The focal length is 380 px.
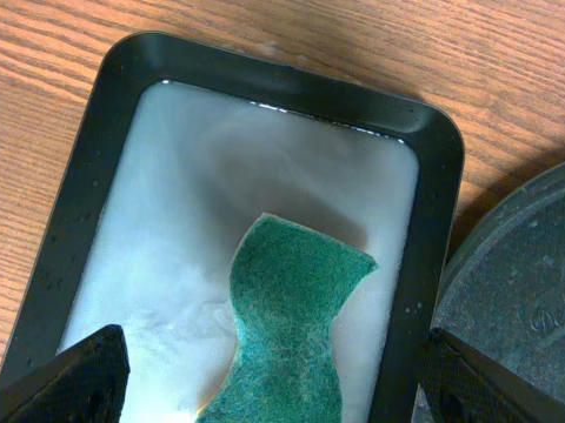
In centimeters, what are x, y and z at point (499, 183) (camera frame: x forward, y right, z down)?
(23.7, 13.4, -1.7)

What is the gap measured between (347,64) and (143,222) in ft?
0.513

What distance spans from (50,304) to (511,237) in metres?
0.258

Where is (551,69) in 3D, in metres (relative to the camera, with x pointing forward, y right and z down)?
(0.249, 0.174, -0.092)

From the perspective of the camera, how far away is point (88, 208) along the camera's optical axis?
199 mm

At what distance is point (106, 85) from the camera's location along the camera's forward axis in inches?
7.53

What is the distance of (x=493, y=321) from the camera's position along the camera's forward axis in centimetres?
22.4

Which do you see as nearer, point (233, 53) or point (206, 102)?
point (233, 53)

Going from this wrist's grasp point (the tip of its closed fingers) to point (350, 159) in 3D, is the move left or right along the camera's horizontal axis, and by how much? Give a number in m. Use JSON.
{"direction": "right", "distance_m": 0.043}

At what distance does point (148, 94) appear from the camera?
0.730 ft

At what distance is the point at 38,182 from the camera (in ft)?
0.702

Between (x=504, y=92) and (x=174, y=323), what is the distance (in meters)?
0.246

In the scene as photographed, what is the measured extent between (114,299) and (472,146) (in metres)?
0.230

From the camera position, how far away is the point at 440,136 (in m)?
0.205

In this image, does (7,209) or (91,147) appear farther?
(7,209)

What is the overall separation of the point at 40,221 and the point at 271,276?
13.6cm

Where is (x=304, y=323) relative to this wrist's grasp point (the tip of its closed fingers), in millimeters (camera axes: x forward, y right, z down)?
(91, 13, 21)

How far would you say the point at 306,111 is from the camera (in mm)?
226

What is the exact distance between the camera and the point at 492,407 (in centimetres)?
6.8

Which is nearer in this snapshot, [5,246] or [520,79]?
[5,246]

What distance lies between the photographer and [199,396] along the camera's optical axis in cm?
20.5

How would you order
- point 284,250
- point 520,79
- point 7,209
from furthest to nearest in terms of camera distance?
point 520,79
point 7,209
point 284,250

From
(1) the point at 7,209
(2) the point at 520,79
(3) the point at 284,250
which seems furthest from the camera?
(2) the point at 520,79

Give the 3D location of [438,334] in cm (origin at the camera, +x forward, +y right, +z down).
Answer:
(9.0, 3.6, 2.9)

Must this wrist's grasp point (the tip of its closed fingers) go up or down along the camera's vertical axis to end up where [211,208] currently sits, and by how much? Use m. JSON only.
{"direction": "up", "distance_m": 0.036}

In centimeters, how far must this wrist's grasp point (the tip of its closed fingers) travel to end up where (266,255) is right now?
9.4

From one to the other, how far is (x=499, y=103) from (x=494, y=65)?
1.03 inches
